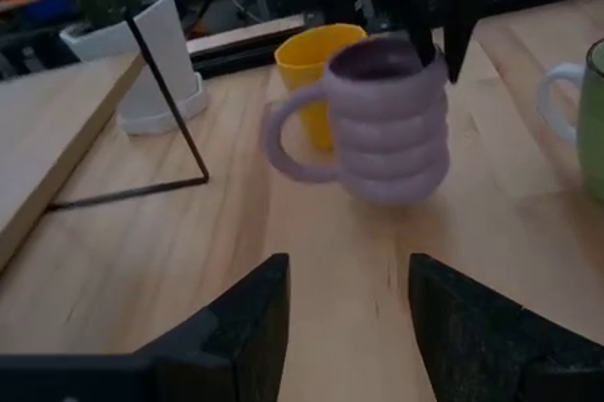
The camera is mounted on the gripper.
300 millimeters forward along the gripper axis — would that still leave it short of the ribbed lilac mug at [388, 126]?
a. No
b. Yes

a. No

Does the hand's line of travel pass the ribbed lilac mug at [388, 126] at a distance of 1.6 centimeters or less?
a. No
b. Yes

a. No

